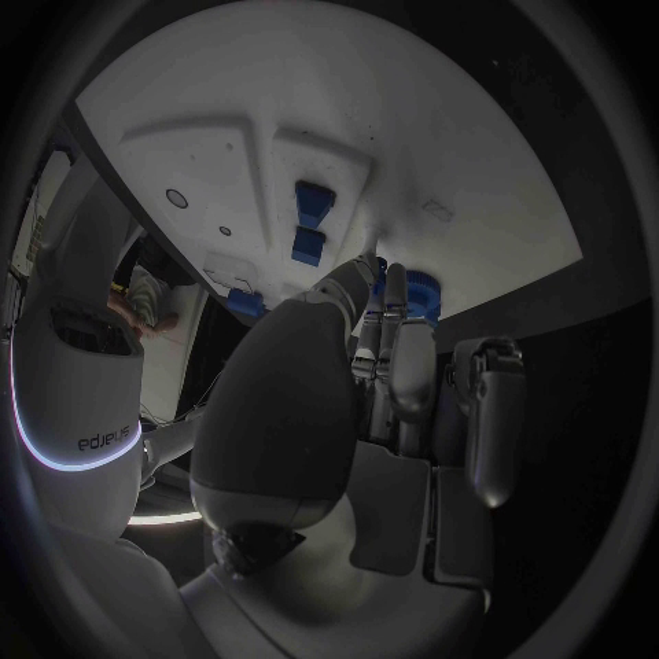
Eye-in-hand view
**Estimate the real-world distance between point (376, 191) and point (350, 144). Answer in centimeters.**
Looks like 2.9 cm.

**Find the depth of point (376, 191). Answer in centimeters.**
That's 9.9 cm.

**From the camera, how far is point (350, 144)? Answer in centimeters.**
It's 7.7 cm away.

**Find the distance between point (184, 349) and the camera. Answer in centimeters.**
155.3 cm or so.

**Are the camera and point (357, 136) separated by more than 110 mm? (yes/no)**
No

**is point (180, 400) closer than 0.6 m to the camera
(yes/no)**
No

